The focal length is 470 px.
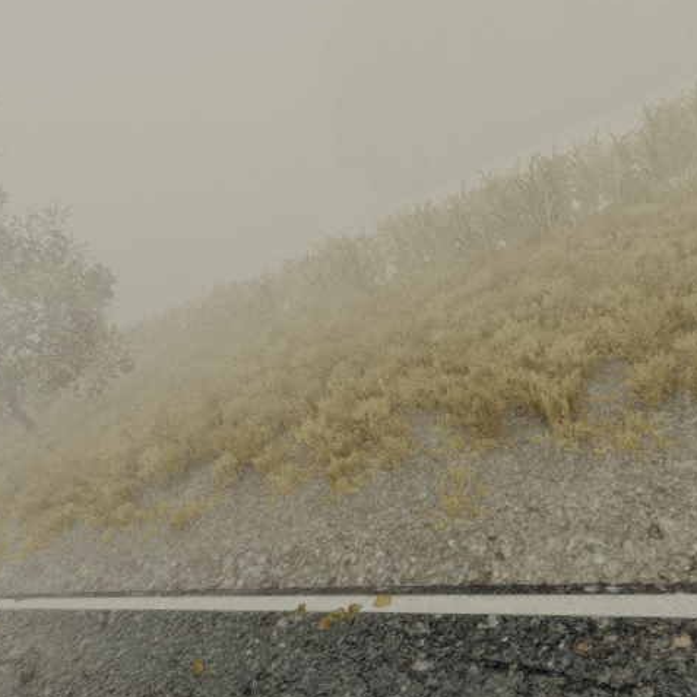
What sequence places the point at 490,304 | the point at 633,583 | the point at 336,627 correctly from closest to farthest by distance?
the point at 633,583, the point at 336,627, the point at 490,304

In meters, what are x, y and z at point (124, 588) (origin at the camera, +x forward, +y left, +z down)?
(5.78, 2.84, 3.06)

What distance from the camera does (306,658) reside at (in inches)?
138

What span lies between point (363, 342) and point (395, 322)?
1232 mm

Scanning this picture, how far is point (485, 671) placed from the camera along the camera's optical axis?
284 cm

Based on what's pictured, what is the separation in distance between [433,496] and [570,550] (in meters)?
1.55

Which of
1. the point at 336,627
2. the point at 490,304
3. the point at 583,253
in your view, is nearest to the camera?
the point at 336,627

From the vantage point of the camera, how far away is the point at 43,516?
373 inches

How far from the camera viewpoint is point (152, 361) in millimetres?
20770

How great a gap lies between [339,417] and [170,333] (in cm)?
1855

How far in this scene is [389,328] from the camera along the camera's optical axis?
33.1 ft

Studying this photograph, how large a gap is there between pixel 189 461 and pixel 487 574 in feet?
21.8

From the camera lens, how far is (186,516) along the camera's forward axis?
6.75 m

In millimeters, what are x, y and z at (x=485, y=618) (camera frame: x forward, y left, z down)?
(3179, -971, 1919)

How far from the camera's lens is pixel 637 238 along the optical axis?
8334mm

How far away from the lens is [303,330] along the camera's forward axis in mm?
12586

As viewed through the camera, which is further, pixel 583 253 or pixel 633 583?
pixel 583 253

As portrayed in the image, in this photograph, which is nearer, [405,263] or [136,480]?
[136,480]

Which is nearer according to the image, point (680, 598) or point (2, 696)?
point (680, 598)
